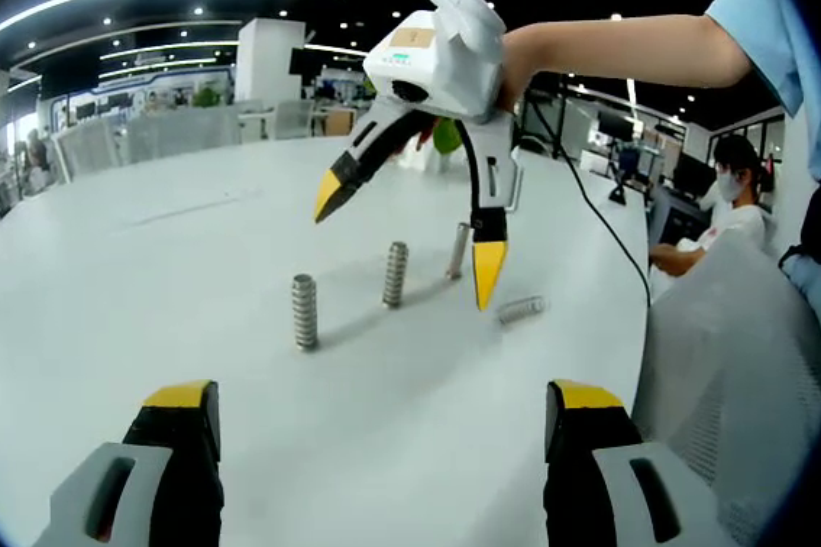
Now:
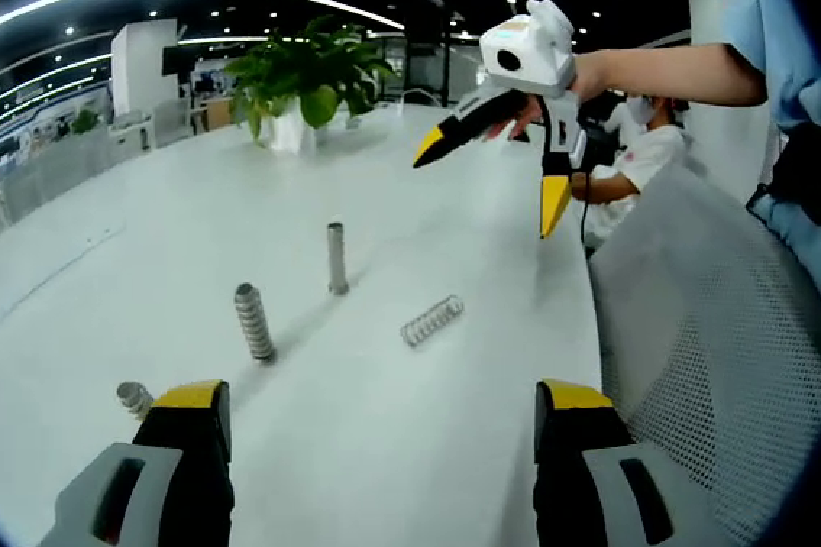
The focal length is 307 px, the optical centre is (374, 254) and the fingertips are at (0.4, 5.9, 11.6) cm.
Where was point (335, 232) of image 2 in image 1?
[463, 229]
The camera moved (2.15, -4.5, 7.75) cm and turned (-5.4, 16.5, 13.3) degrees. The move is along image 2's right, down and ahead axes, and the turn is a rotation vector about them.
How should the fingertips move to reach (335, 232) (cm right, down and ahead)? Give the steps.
In image 1: (463, 229)
Lens distortion: small
Corrected for the turn = (463, 229) rotated by (5.4, -16.5, -13.3) degrees = (362, 192)
Shift in y = 192 - 232 = -40 px
Pixels from centre = 192 - 254 = -62 px
Depth = (focal length × move down - pixels from centre × move ahead) / shift = (307 × (-4.5) - (-62) × 7.75) / (-40) = (-1381.5 - (-480.5)) / (-40) = -901 / (-40) = 22.5 cm
Right of the camera = (x - centre x) × depth / focal length = (335 - 374) × 22.5 / 307 = -2.9 cm
Down from the camera = (y - centre y) × depth / focal length = (232 - 254) × 22.5 / 307 = -1.6 cm
From the fingertips = (right, down, depth) - fingertips = (-2.9, -1.6, 22.5) - (0.4, 5.9, 11.6) = (-3.3, -7.5, 10.9) cm
Would the fingertips close on that exact spot? no
